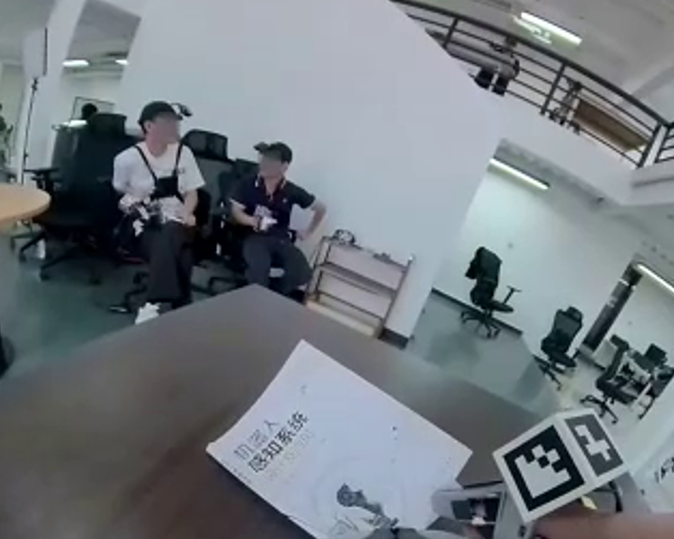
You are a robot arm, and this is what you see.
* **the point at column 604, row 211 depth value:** 162 in
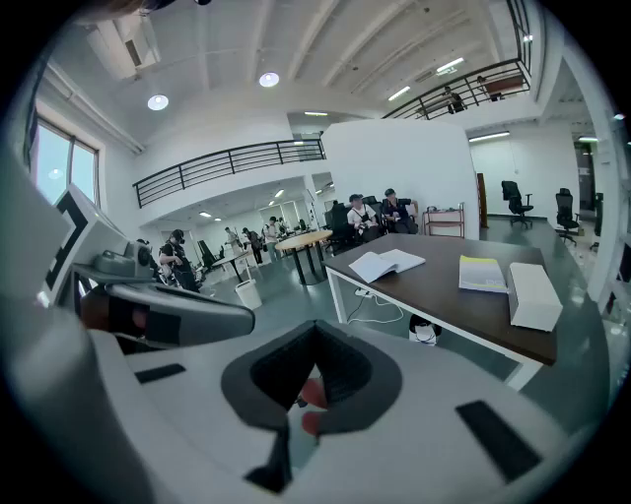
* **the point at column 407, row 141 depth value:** 88 in
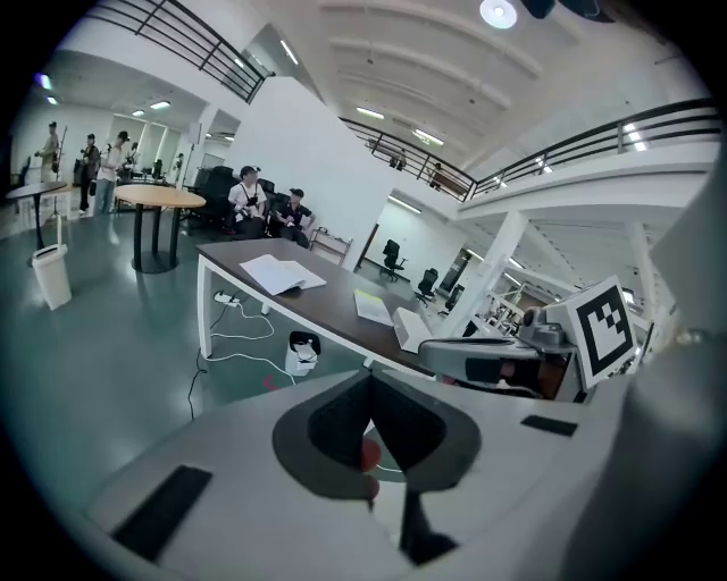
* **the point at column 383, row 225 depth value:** 218 in
